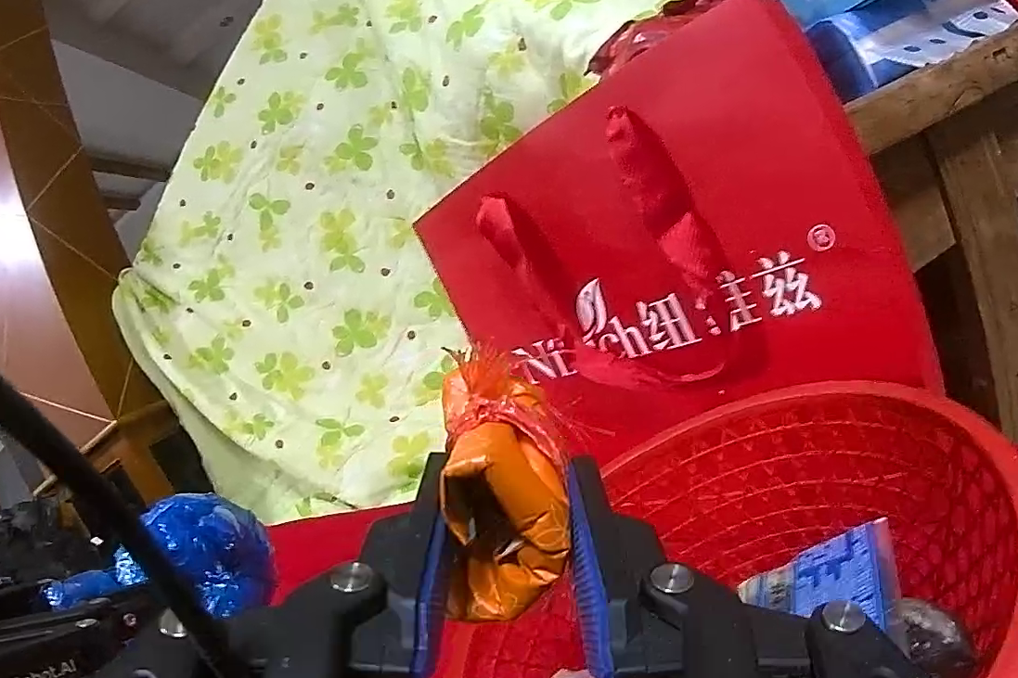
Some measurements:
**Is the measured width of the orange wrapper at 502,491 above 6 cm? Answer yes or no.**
No

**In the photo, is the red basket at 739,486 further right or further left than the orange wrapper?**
right

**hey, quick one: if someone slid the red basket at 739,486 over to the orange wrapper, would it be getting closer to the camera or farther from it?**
closer

